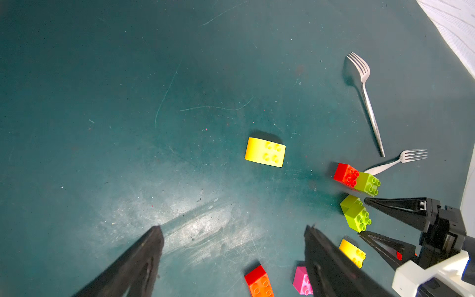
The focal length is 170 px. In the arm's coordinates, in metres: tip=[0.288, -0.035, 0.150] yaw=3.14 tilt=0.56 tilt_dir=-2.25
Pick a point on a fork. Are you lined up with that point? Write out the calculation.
Fork: pixel (362, 65)
Going straight down, the gripper lands at: (196, 179)
Gap right in the image ≈ 0.302 m
Gap up in the image ≈ 0.175 m
Image right, in the arm's axes = (cos(yaw), sin(yaw)) = (cos(3.14), sin(3.14)) = (-1.000, 0.002)
Image up, in the arm's axes = (-sin(yaw), cos(yaw)) = (-0.002, -1.000)
Move = gap right · image right + gap up · image up = 0.302 · (-1.000, 0.002) + 0.175 · (-0.002, -1.000) = (-0.302, -0.174) m
Goal = tip + move = (0.288, -0.035) + (-0.302, -0.174) = (-0.014, -0.209) m
Distance to move = √((-0.302)² + (-0.174)²) = 0.349 m
Lined up (within 0.02 m)? 0.349 ≥ 0.02, so no
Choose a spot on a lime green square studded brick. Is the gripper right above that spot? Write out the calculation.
Lime green square studded brick: pixel (368, 184)
Going straight down, the gripper lands at: (196, 179)
Gap right in the image ≈ 0.294 m
Gap up in the image ≈ -0.027 m
Image right, in the arm's axes = (cos(yaw), sin(yaw)) = (cos(3.14), sin(3.14)) = (-1.000, 0.002)
Image up, in the arm's axes = (-sin(yaw), cos(yaw)) = (-0.002, -1.000)
Move = gap right · image right + gap up · image up = 0.294 · (-1.000, 0.002) + (-0.027) · (-0.002, -1.000) = (-0.294, 0.028) m
Goal = tip + move = (0.288, -0.035) + (-0.294, 0.028) = (-0.006, -0.007) m
Distance to move = √((-0.294)² + 0.028²) = 0.295 m
Lined up (within 0.02 m)? 0.295 ≥ 0.02, so no
